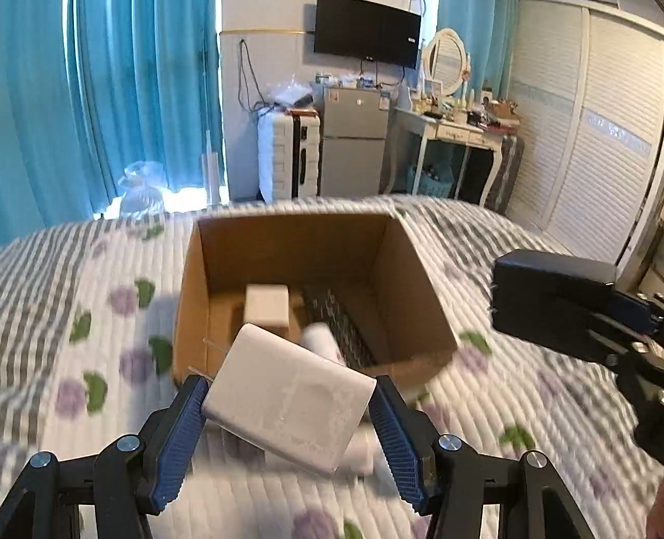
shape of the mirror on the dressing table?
The mirror is oval.

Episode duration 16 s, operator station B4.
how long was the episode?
16 s

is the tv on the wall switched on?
No, the screen is dark.

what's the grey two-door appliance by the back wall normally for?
It's a fridge, used to keep food and drinks cold.

Which one is less deep in the scene, the white charger block seen at [287, 406] or the spot seen at [359, 450]? Return JSON.
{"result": "white charger block"}

